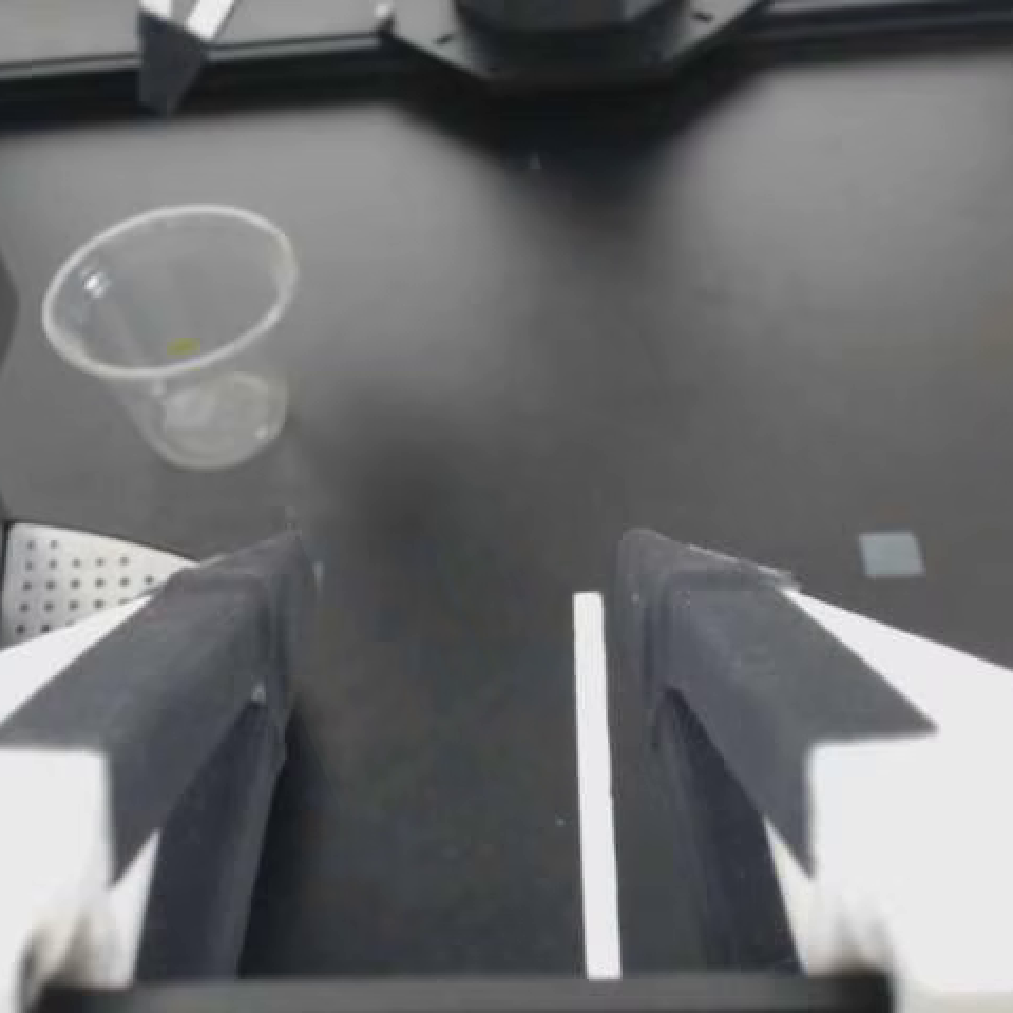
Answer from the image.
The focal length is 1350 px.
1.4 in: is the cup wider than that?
yep
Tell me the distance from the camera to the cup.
21.1 in
